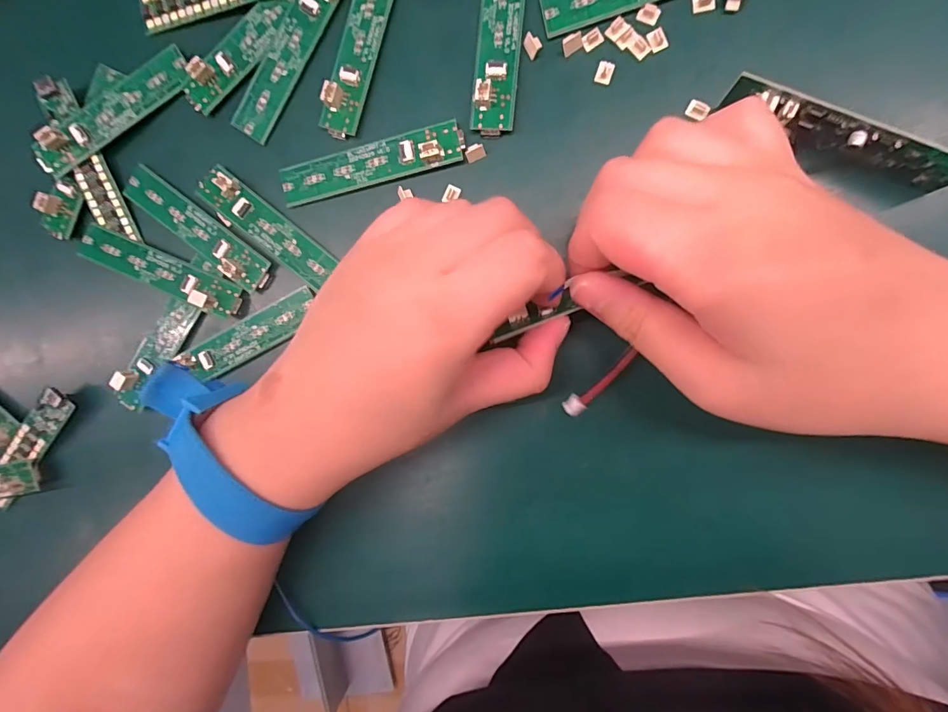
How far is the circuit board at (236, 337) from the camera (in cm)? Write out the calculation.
Opposite edges: (179, 364), (312, 291)
Actual size ≈ 7.0 cm
Size in pixels = √((312 − 179)² + (364 − 291)²) = 152 px
Focal length ≈ 440 px
Depth = focal length × actual size / size in pixels = 440 × 7.0 / 152 = 20.3 cm
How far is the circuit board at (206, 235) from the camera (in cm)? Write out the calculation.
Opposite edges: (129, 177), (266, 283)
Actual size ≈ 8.0 cm
Size in pixels = √((266 − 129)² + (283 − 177)²) = 173 px
Depth = focal length × actual size / size in pixels = 440 × 8.0 / 173 = 20.3 cm
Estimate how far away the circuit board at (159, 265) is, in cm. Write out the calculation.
Opposite edges: (82, 236), (240, 306)
Actual size ≈ 7.9 cm
Size in pixels = √((240 − 82)² + (306 − 236)²) = 173 px
Depth = focal length × actual size / size in pixels = 440 × 7.9 / 173 = 20.1 cm
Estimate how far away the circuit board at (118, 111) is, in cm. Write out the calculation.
Opposite edges: (36, 161), (185, 61)
Actual size ≈ 8.2 cm
Size in pixels = √((185 − 36)² + (161 − 61)²) = 179 px
Depth = focal length × actual size / size in pixels = 440 × 8.2 / 179 = 20.2 cm
